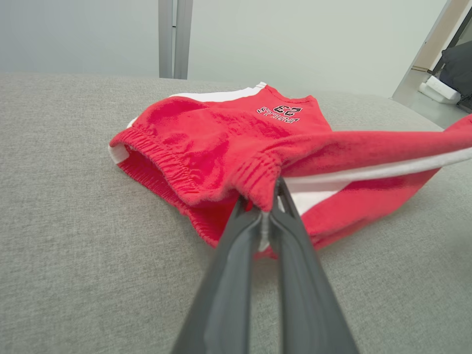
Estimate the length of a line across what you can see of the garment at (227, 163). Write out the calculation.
Actual span ≈ 27.3 cm
Endpoints: (114, 161), (438, 168)
Span in the image = sqrt((438 - 114)^2 + (168 - 161)^2) = 324 px
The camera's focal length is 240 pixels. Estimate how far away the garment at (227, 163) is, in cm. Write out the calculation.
Distance = focal length * actual span / span in the image = 240 * 27.3 / 324 = 20.2 cm
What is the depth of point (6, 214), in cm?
15.3
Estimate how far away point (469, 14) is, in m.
3.498
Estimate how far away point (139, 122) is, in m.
0.198
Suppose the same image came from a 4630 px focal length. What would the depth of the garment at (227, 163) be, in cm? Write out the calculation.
Distance = focal length * actual span / span in the image = 4630 * 27.3 / 324 = 390.1 cm
